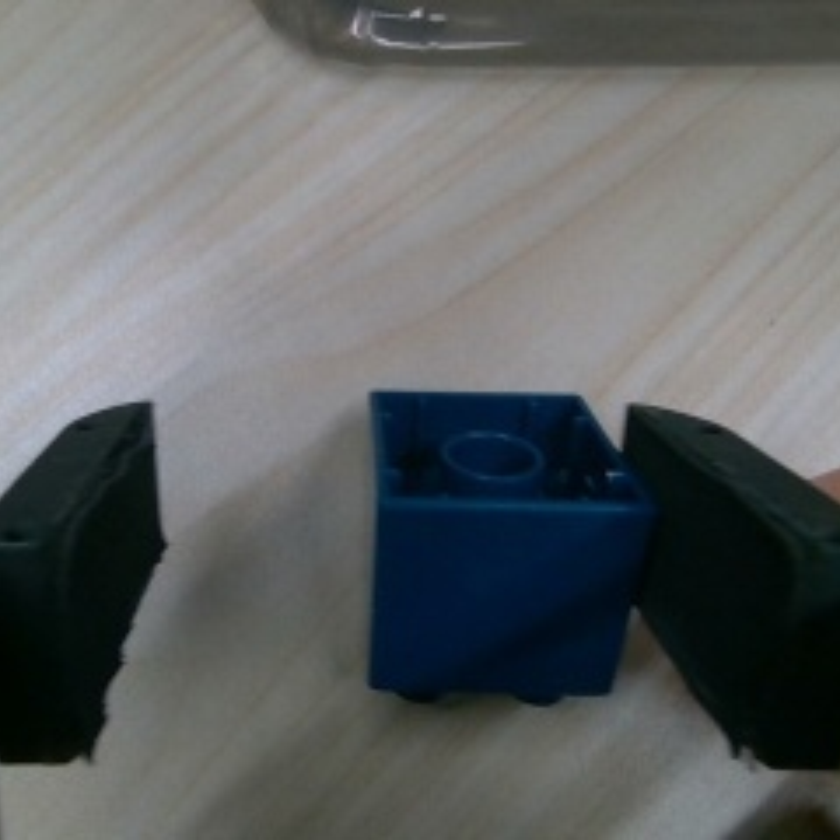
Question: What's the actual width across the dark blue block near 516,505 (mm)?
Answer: 29 millimeters

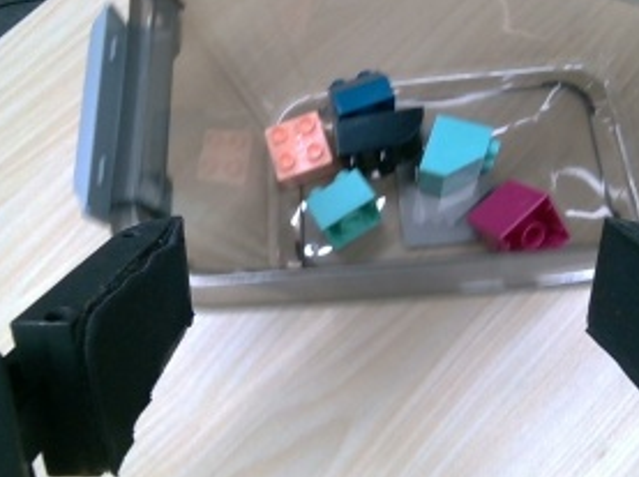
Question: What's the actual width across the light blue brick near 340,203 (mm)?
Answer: 32 millimeters

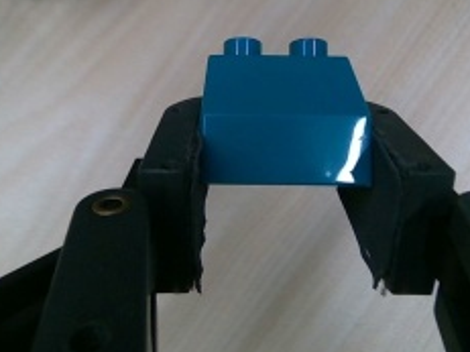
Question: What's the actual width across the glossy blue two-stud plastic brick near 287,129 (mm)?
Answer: 32 millimeters

